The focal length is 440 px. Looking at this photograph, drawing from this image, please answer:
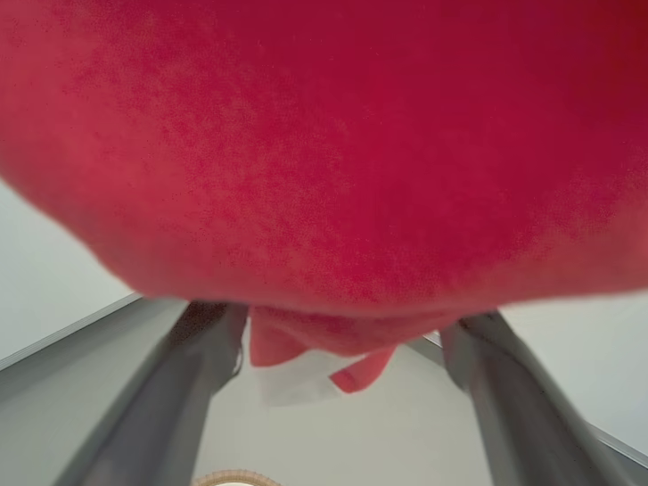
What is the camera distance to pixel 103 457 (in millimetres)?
62

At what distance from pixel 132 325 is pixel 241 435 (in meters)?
0.296

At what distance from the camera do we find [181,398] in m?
0.074

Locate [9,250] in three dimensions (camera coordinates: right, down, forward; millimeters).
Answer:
(-397, 9, 546)

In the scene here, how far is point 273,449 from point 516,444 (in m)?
0.637

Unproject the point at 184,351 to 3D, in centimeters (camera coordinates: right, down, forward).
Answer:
(-2.5, 2.0, 8.0)

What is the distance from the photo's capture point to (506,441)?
0.221ft

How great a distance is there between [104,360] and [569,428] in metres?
0.781

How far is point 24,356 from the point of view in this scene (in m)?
0.659

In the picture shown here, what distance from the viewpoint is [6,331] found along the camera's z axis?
1.951 ft

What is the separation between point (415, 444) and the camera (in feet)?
2.212

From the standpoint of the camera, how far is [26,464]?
56.8 cm

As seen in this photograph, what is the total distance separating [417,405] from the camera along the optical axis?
2.402ft

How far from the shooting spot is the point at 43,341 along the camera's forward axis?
0.651 metres

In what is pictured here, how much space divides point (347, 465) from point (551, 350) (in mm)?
333

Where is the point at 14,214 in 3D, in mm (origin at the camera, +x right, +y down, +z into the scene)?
(-378, -35, 527)

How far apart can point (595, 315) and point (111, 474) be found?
63.9 centimetres

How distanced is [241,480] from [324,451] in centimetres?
21.9
